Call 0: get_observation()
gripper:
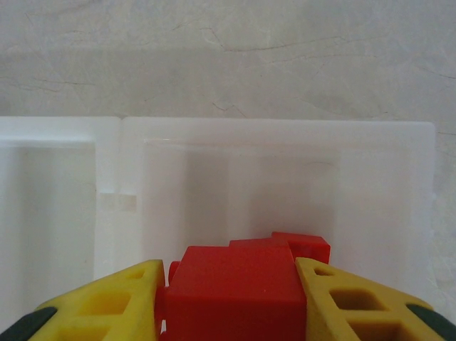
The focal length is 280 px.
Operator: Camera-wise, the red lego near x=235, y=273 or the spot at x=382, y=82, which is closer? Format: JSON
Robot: {"answer": "red lego near x=235, y=273"}
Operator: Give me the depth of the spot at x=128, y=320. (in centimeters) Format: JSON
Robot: {"answer_cm": 6.2}
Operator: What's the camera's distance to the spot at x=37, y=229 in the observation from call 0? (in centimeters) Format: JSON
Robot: {"answer_cm": 20.0}
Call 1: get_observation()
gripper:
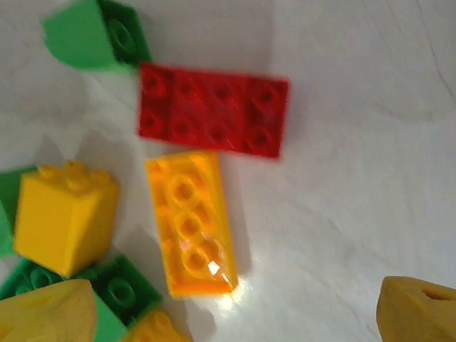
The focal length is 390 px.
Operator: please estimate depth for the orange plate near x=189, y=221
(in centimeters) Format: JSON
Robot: {"answer_cm": 17.8}
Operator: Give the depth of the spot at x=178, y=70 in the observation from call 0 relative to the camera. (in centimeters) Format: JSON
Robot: {"answer_cm": 19.0}
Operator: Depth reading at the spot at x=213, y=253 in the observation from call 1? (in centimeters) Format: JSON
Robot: {"answer_cm": 17.6}
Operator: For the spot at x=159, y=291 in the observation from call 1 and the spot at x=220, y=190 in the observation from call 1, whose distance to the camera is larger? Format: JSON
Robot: {"answer": "spot at x=159, y=291 in the observation from call 1"}
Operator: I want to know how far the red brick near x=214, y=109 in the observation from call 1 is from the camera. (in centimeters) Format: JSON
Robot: {"answer_cm": 15.3}
